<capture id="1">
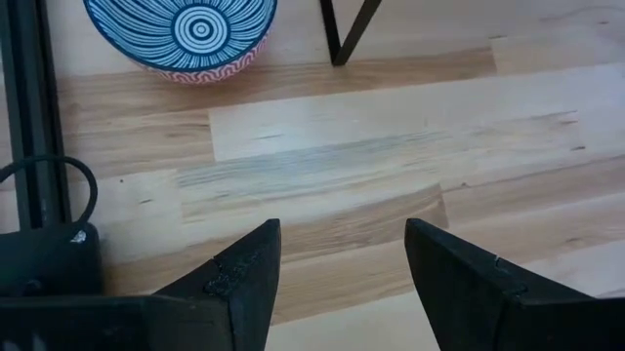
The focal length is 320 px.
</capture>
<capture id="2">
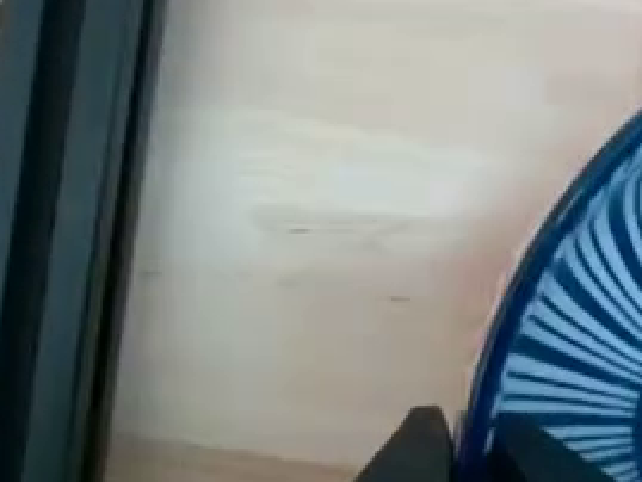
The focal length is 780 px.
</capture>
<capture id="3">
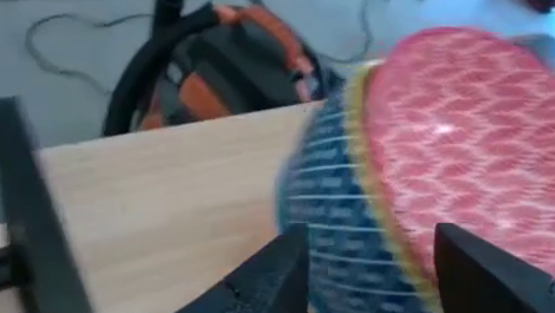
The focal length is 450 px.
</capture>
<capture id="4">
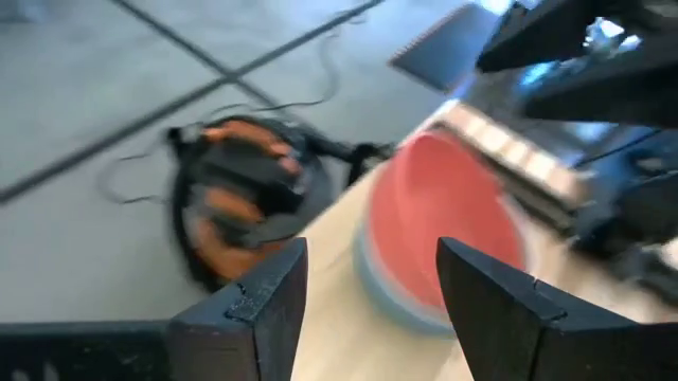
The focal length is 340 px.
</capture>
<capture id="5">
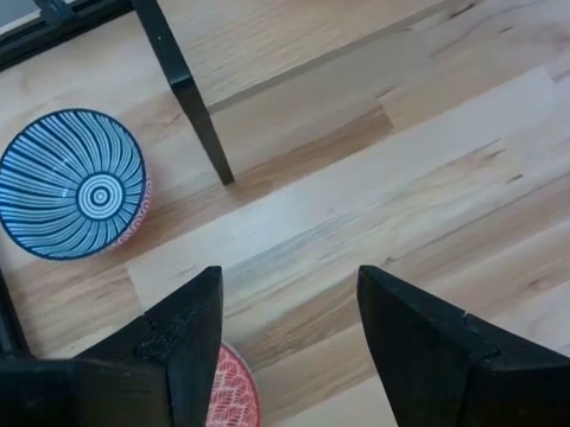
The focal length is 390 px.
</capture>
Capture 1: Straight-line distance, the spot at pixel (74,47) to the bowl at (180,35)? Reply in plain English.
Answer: The distance from the spot at pixel (74,47) to the bowl at (180,35) is 80 millimetres.
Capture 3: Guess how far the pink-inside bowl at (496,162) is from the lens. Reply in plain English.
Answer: The camera sees the pink-inside bowl at (496,162) at a depth of 148 millimetres.
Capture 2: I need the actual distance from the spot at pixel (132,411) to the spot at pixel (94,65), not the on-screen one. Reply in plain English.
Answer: Taking depth into account, the spot at pixel (132,411) and the spot at pixel (94,65) are 64 millimetres apart.
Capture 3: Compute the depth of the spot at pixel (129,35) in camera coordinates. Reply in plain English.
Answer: Seen from the camera, the spot at pixel (129,35) lies at a depth of 1724 millimetres.
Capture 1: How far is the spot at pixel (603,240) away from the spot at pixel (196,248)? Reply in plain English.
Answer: The Euclidean distance from the spot at pixel (603,240) to the spot at pixel (196,248) measures 378 millimetres.
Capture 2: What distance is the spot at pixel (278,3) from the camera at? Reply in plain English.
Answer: From where the picture was taken, the spot at pixel (278,3) is about 154 millimetres away.
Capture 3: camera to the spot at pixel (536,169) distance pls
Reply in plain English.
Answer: The estimated depth of the spot at pixel (536,169) from the camera is 152 millimetres.
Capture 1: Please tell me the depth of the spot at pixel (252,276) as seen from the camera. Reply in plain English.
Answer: The camera depth at the spot at pixel (252,276) is 72 millimetres.
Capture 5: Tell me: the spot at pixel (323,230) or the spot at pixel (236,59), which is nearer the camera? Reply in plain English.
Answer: Between the spot at pixel (236,59) and the spot at pixel (323,230), the nearer to the camera turns out to be the spot at pixel (236,59).
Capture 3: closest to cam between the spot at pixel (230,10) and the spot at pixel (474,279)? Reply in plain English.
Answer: Of the spot at pixel (230,10) and the spot at pixel (474,279), the lower depth value goes to the spot at pixel (474,279).
